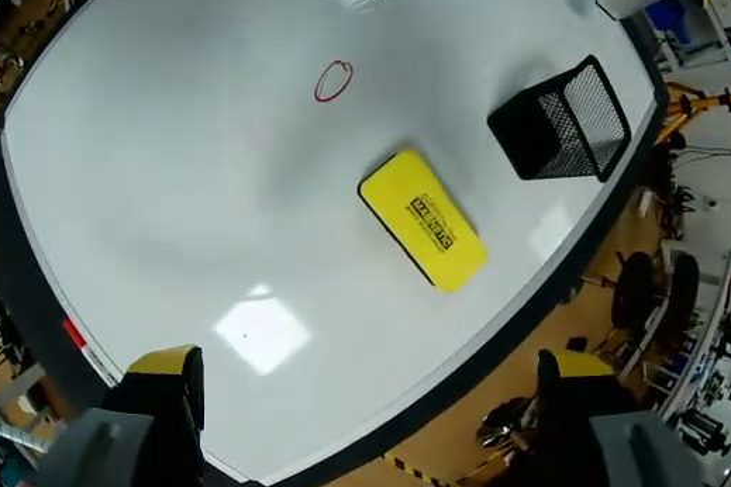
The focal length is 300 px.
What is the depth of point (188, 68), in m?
0.190
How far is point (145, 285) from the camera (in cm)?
19.8
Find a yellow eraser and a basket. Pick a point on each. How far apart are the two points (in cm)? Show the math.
Yellow eraser: at (406, 196), depth ~ 20.7 cm
Basket: at (547, 141), depth ~ 24.5 cm
Offset across the image ~ 15.9 cm
Depth offset = 24.5 - 20.7 = 3.8 cm
Straight-line distance = sqrt(offset across the image**2 + depth offset**2) = sqrt(15.9**2 + 3.8**2) = 16.3 cm
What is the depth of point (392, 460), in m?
1.167
